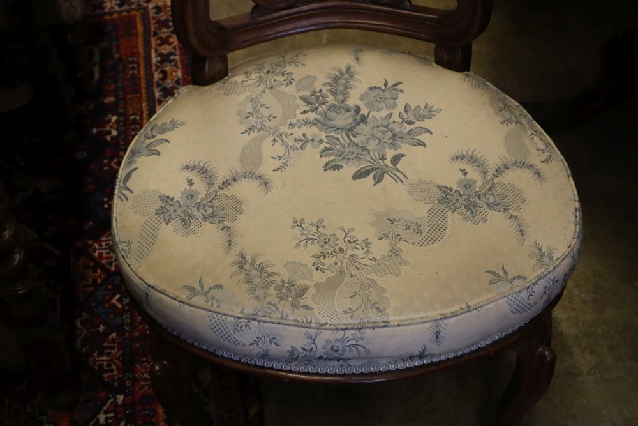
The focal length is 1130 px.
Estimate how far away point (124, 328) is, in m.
1.48
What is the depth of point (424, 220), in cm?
112.8
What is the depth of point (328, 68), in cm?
126.5
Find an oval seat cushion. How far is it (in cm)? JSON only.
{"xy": [342, 211], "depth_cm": 113.6}
